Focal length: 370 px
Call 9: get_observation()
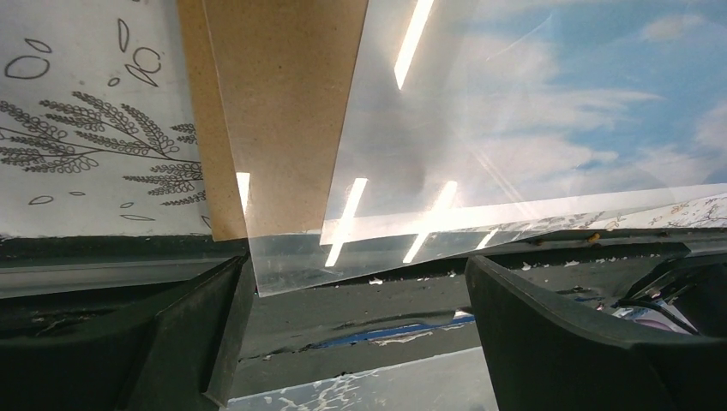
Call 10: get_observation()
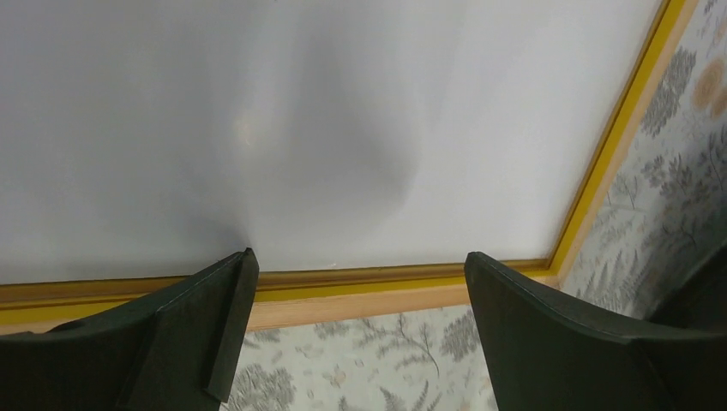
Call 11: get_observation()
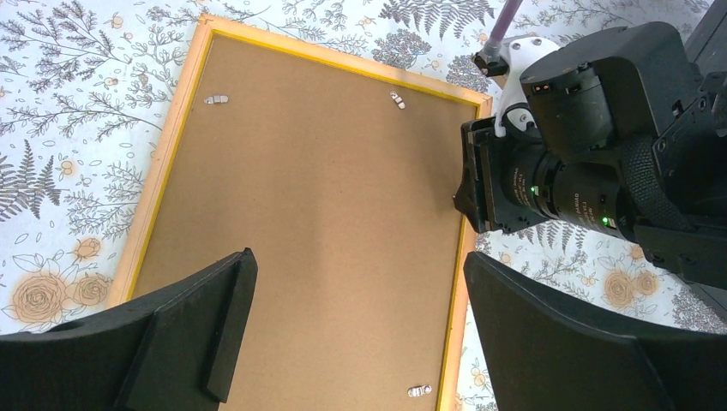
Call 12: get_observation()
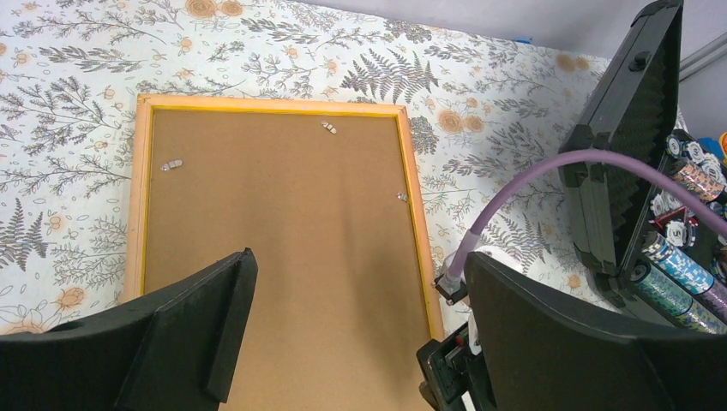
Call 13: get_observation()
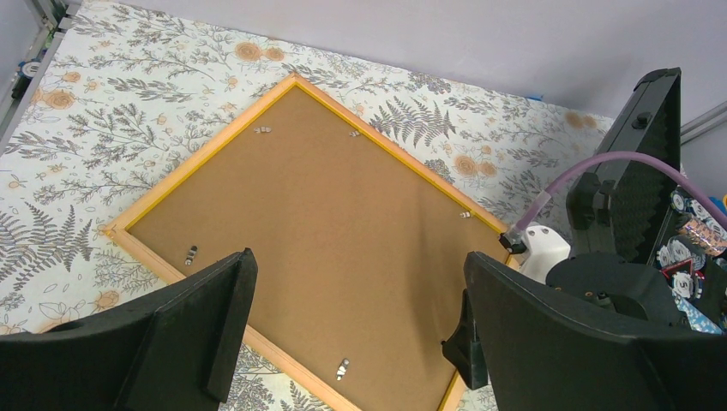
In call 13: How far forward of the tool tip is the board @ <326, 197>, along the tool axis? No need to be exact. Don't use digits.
two hundred fifty-one millimetres
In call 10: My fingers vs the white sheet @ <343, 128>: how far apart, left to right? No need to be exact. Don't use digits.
left: seven millimetres
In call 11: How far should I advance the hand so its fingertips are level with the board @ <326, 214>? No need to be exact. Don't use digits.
one hundred sixty-five millimetres
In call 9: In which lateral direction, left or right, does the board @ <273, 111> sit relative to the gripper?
left
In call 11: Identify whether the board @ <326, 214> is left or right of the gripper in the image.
left
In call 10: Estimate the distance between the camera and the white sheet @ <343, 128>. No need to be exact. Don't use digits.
one hundred fifty-four millimetres
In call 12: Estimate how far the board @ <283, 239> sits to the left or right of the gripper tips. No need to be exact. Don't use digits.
left: ninety-three millimetres
